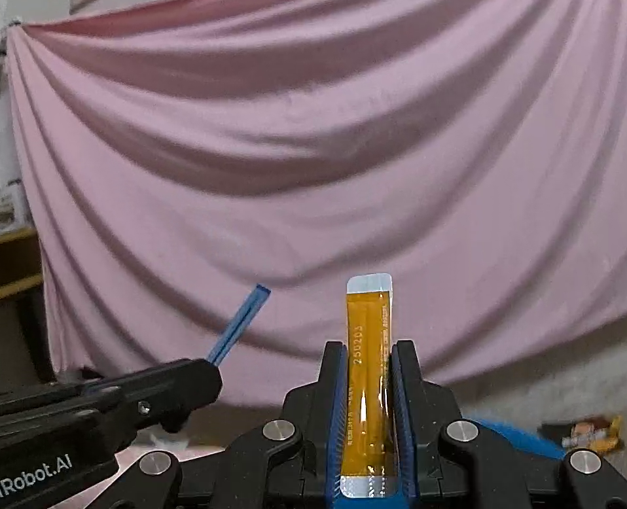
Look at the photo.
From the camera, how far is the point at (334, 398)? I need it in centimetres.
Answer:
Approximately 9.3 cm
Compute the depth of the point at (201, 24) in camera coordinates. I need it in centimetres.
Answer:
Approximately 78.8 cm
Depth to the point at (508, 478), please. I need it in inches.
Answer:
Approximately 2.3 in
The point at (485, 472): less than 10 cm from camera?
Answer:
Yes
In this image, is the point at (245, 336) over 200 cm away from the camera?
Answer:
No
